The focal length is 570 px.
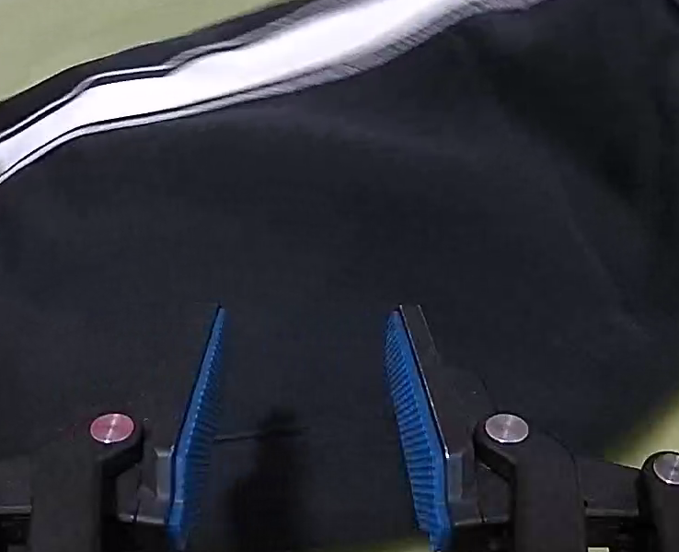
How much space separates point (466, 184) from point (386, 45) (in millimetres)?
77

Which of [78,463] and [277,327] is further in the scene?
[277,327]

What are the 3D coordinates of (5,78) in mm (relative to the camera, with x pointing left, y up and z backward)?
(252, 140, -354)

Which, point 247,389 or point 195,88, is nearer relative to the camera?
point 247,389

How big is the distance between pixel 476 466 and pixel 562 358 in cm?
8.2

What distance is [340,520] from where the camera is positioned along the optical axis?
0.144m

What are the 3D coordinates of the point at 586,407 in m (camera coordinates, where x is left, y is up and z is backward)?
(-0.067, -0.038, -0.142)

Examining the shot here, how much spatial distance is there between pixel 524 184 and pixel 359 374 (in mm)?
80

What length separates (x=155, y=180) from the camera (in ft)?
0.694

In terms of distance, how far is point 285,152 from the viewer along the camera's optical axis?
199 mm

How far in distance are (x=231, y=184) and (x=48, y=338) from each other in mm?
89

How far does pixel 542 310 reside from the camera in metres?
0.160

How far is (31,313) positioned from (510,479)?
181 millimetres

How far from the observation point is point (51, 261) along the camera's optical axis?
0.204m

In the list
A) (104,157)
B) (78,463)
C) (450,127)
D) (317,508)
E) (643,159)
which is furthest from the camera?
(104,157)

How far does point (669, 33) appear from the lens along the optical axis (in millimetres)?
171

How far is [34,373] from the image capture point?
0.581ft

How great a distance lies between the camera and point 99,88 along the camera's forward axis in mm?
259

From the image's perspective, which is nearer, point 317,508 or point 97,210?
point 317,508

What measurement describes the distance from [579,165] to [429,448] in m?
0.131

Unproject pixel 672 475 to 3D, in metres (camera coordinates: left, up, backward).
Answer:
(-0.050, -0.032, -0.072)

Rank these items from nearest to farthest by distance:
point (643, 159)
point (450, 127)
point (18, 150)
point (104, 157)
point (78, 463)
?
point (78, 463) < point (643, 159) < point (450, 127) < point (104, 157) < point (18, 150)

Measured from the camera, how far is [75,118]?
0.251 m
